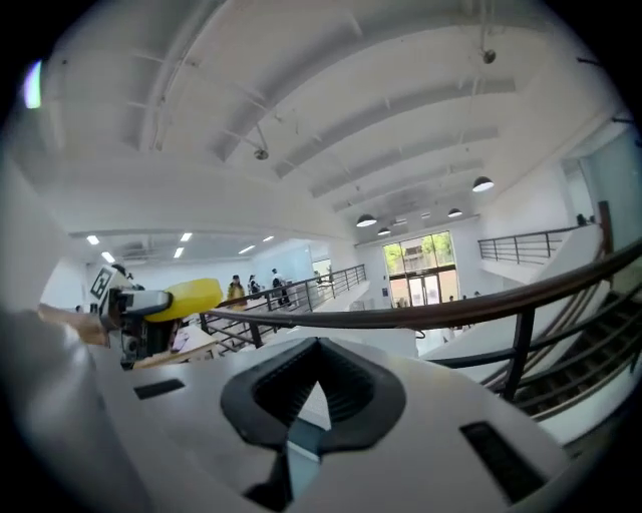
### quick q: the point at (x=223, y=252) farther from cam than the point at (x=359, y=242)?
No.

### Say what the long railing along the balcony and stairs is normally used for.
It keeps people from falling and gives them something to hold on to.

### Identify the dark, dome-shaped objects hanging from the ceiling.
They are pendant lamps.

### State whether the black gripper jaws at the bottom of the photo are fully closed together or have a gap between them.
A gap between them

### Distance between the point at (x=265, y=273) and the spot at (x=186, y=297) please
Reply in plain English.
~5.73 metres

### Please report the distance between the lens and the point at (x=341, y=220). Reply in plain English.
The camera is 5.93 metres from the point at (x=341, y=220).

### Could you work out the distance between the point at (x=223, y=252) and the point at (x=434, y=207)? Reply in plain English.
That's roughly 8.42 metres.

